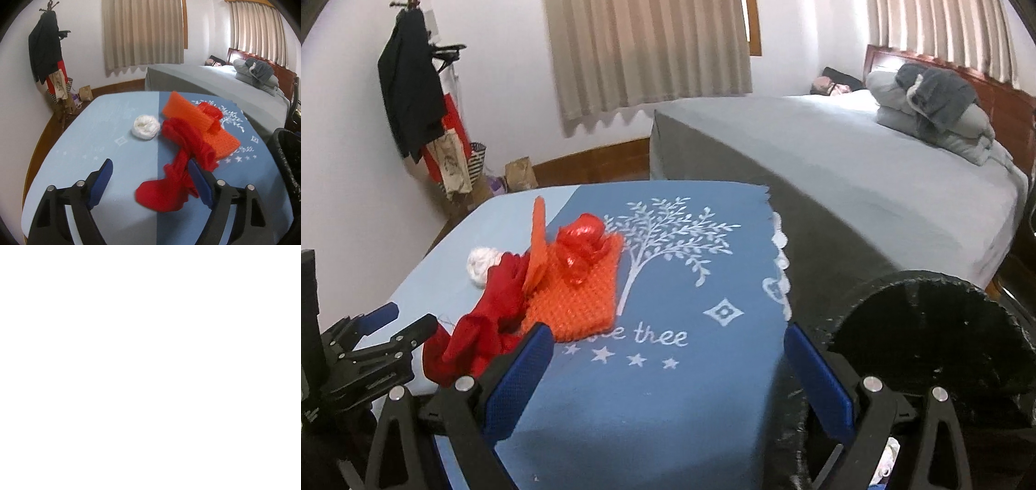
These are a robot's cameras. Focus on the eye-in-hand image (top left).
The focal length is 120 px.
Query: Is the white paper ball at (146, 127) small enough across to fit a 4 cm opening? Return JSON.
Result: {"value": false}
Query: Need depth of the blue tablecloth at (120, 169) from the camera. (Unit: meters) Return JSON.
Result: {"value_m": 0.184}
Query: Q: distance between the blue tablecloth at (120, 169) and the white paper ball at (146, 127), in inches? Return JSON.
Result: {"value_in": 3.7}
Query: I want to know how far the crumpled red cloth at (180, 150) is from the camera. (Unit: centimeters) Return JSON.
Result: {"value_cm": 18.0}
